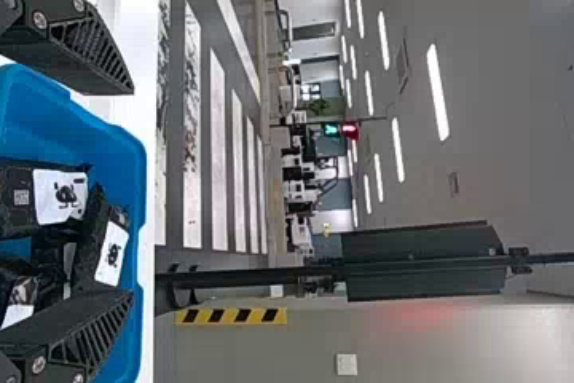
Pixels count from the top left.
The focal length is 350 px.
Side to side, the width of the white label seen at column 61, row 187 is about 5.3 centimeters.
Measured from the camera, the white label seen at column 61, row 187 is 36.8 centimeters away.
